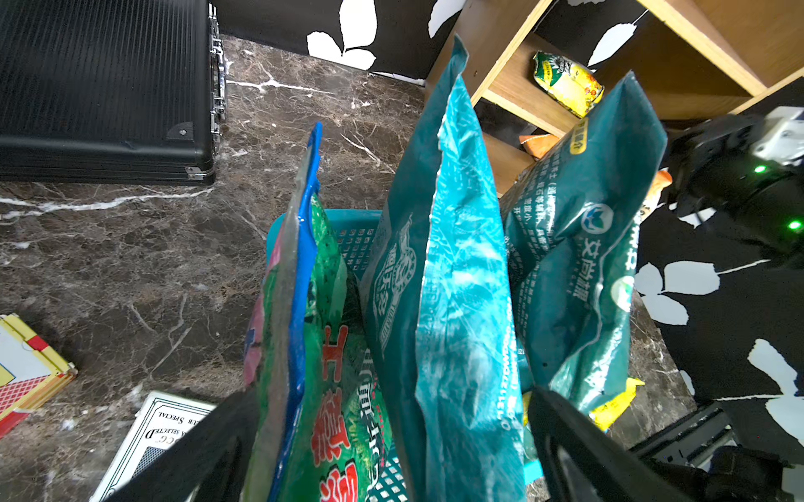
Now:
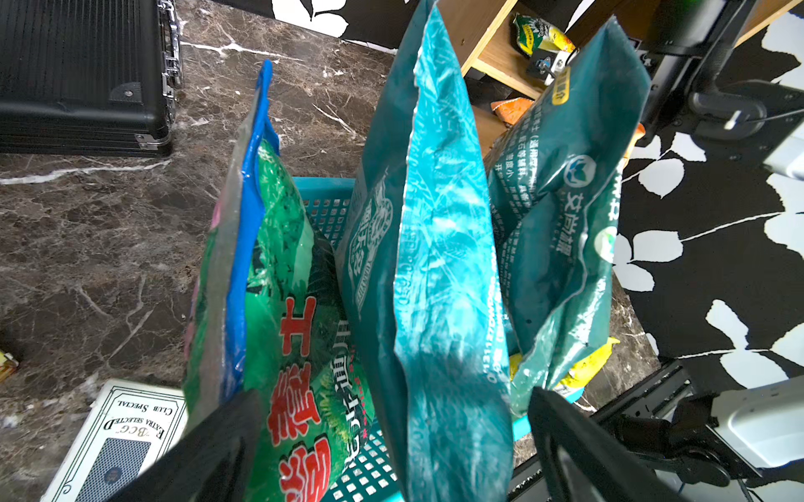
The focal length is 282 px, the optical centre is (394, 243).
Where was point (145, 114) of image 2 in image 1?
[195, 150]
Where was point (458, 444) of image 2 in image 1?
[472, 488]
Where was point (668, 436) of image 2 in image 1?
[703, 488]
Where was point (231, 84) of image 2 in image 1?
[268, 117]
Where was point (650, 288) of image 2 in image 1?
[683, 321]
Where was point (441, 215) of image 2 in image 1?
[460, 269]
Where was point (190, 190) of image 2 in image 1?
[228, 216]
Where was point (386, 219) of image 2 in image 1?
[410, 268]
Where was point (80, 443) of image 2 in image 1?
[124, 449]
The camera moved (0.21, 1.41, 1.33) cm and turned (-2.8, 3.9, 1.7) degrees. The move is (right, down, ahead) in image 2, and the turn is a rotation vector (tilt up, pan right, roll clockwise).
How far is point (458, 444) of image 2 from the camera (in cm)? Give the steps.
Same point in image 1: (472, 488)
Lens distortion: small, but non-square pixels can throw off triangulation
Depth ≈ 8.7 cm
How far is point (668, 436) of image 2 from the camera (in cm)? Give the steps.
Same point in image 1: (703, 488)
Lens distortion: small, but non-square pixels can throw off triangulation
Depth ≈ 38.4 cm
